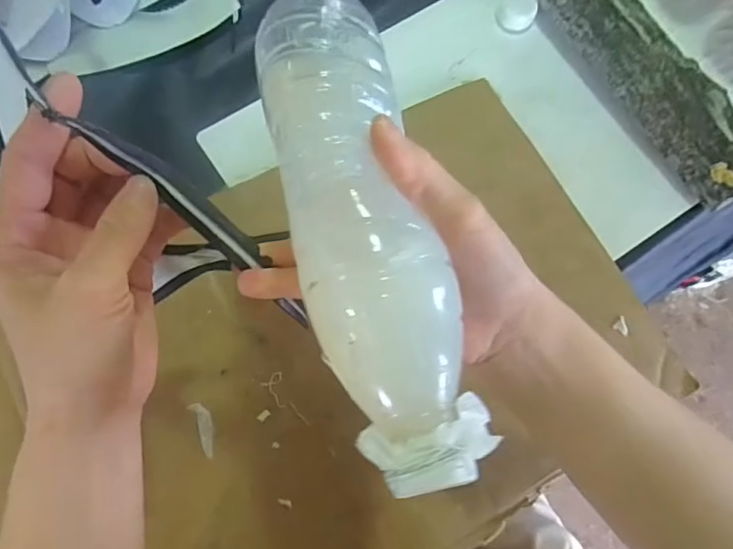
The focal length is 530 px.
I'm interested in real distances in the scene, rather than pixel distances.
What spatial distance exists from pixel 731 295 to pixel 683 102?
105.6 centimetres

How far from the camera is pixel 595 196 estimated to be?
45.1 centimetres

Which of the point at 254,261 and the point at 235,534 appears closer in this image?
the point at 254,261

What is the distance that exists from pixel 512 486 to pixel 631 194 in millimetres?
250

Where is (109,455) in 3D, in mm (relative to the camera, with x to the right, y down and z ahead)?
(-112, 79, 218)

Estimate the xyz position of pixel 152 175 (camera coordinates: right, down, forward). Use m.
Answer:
(-0.093, -0.043, 0.226)

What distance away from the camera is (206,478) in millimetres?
325

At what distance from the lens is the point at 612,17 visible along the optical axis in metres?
0.457

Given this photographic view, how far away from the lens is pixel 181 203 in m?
0.231

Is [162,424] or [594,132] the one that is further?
[594,132]

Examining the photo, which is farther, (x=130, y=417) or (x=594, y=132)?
(x=594, y=132)

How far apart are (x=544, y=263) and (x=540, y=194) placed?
0.052m

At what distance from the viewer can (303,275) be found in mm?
210

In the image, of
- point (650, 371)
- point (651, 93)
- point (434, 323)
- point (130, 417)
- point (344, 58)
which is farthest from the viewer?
point (651, 93)

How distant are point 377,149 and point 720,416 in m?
1.291

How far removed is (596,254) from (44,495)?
1.248 ft

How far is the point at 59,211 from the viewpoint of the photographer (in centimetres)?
22.9

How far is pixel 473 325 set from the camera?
258mm

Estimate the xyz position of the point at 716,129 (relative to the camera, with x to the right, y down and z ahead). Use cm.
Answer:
(26.5, -10.9, 43.6)

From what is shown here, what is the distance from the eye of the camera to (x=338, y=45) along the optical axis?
0.256 metres

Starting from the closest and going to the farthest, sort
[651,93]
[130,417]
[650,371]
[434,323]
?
[434,323], [130,417], [650,371], [651,93]

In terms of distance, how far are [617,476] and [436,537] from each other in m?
0.121

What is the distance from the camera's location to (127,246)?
0.703 feet
